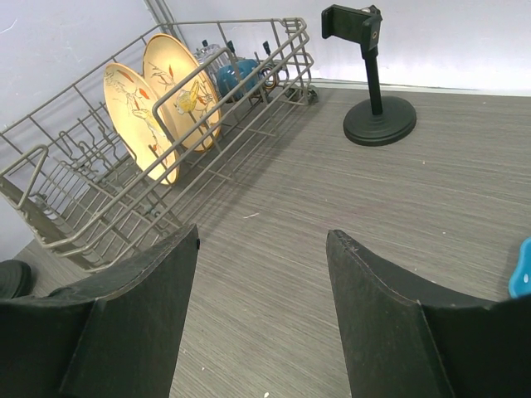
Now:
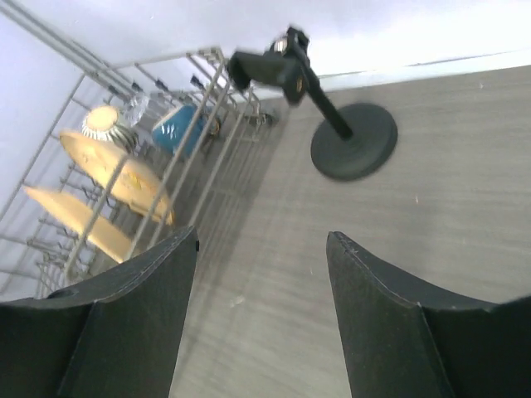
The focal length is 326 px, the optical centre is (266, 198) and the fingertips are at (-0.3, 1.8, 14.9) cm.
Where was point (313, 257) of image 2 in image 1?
[329, 190]
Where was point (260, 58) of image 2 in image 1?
[351, 10]
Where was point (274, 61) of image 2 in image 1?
[361, 13]
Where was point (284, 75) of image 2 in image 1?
[369, 20]
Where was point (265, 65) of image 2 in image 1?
[353, 15]
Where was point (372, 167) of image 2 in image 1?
[392, 137]
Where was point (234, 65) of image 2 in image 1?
[328, 12]
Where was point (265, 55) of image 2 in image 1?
[356, 9]
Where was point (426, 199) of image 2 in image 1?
[431, 162]
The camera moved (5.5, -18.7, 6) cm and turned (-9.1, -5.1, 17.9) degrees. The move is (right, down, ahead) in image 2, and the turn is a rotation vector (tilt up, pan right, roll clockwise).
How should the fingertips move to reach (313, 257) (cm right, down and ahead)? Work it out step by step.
Match in image 1: (329, 190)
Lens distortion: small
With the camera's turn undone = (329, 190) rotated by (9.1, 5.1, -17.9) degrees = (347, 113)
Shift in y = 113 − 257 = -144 px
Pixels from centre = 113 − 198 = -85 px
Depth = (focal length × move down − pixels from centre × move ahead) / shift = (326 × (-18.7) − (-85) × 6) / (-144) = (-6096.2 − (-510)) / (-144) = -5586.2 / (-144) = 38.8 cm
Right of the camera = (x − centre x) × depth / focal length = (313 − 266) × 38.8 / 326 = 5.6 cm
Down from the camera = (y − centre y) × depth / focal length = (257 − 198) × 38.8 / 326 = 7.0 cm
From the fingertips = (right, down, depth) − fingertips = (5.6, 7.0, 38.8) − (-0.3, 1.8, 14.9) = (5.9, 5.2, 23.9) cm
Between the fingers? no
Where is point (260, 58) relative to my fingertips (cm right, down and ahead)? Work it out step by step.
Match in image 1: (351, 10)
Lens distortion: small
With the camera's turn undone = (351, 10) rotated by (9.1, 5.1, -17.9) degrees = (314, -97)
Shift in y = -97 − 58 = -155 px
Pixels from centre = -97 − 198 = -295 px
Depth = (focal length × move down − pixels from centre × move ahead) / shift = (326 × (-18.7) − (-295) × 6) / (-155) = (-6096.2 − (-1770)) / (-155) = -4326.2 / (-155) = 27.9 cm
Right of the camera = (x − centre x) × depth / focal length = (260 − 266) × 27.9 / 326 = -0.5 cm
Down from the camera = (y − centre y) × depth / focal length = (58 − 198) × 27.9 / 326 = -12.0 cm
From the fingertips = (right, down, depth) − fingertips = (-0.5, -12.0, 27.9) − (-0.3, 1.8, 14.9) = (-0.2, -13.8, 13.0) cm
Between the fingers? no
